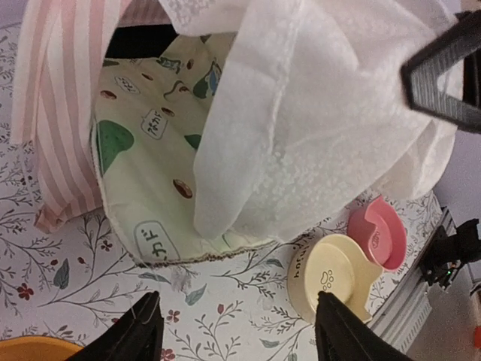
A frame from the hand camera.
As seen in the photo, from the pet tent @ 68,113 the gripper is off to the right.
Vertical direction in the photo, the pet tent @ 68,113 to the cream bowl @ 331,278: down.
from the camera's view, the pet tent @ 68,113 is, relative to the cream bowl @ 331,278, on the left.
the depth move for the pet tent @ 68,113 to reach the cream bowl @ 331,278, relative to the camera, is farther
